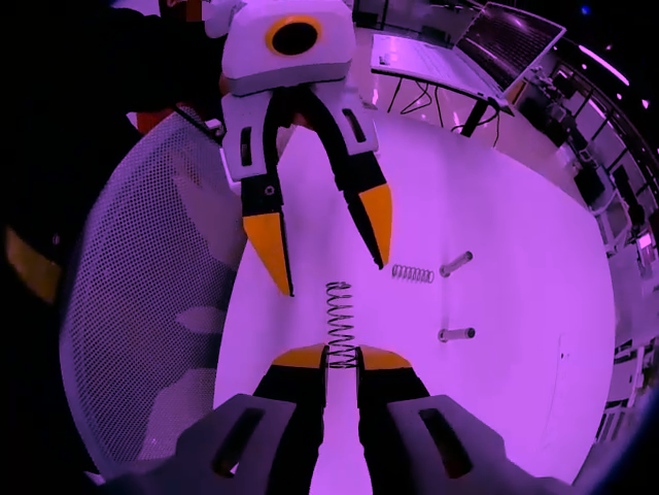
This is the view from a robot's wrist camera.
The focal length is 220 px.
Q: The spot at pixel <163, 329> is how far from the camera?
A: Its depth is about 17.2 centimeters.
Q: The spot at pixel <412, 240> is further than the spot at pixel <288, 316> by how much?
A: Approximately 4.7 centimeters.
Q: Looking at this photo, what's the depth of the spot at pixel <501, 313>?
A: It's 24.7 centimeters away.
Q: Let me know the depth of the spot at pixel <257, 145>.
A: Somewhere near 10.6 centimeters.
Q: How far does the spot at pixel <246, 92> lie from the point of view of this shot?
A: It's 9.7 centimeters away.
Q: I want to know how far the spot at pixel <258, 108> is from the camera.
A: About 10.3 centimeters.
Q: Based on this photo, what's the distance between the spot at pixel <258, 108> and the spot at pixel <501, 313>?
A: Just about 36.8 centimeters.
